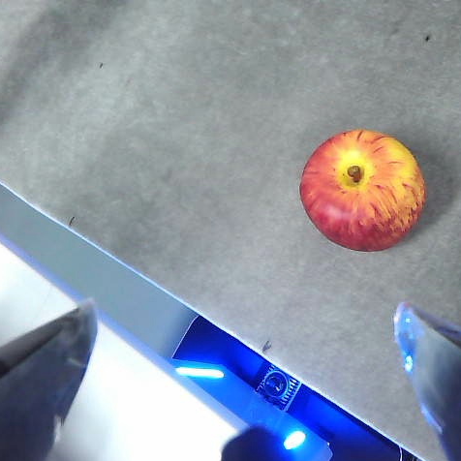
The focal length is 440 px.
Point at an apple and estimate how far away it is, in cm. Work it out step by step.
Location: (363, 190)
Edges: (319, 145), (406, 232)
Span in pixels = √((406 − 319)² + (232 − 145)²) = 123 px
True span ≈ 7.2 cm
Depth = focal length × true span / span in pixels = 440 × 7.2 / 123 = 25.8 cm
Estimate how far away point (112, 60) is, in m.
0.436
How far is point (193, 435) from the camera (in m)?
0.075
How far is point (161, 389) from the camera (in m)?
0.082
